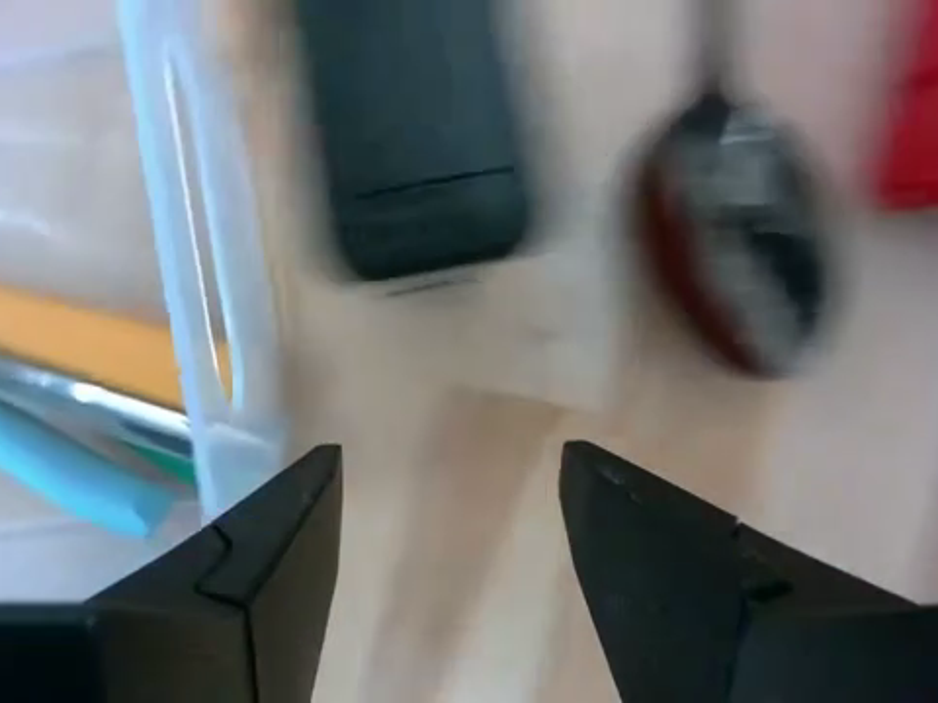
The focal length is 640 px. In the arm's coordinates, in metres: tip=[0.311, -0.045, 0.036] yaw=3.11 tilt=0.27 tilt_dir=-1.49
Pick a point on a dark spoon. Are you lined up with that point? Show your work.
Dark spoon: pixel (729, 215)
Spot straight below the gripper: (441, 417)
Offset right in the picture ≈ 0.058 m
Offset up in the picture ≈ 0.046 m
Picture right, in the arm's axes = (cos(yaw), sin(yaw)) = (cos(3.11), sin(3.11)) = (-1.000, 0.032)
Picture up, in the arm's axes = (-sin(yaw), cos(yaw)) = (-0.032, -1.000)
Move = offset right · picture right + offset up · picture up = 0.058 · (-1.000, 0.032) + 0.046 · (-0.032, -1.000) = (-0.059, -0.044) m
Target = tip + move = (0.311, -0.045) + (-0.059, -0.044) = (0.252, -0.089) m
Length of the move = √((-0.059)² + (-0.044)²) = 0.074 m
Lined up (within 0.02 m)? 0.074 ≥ 0.02, so no
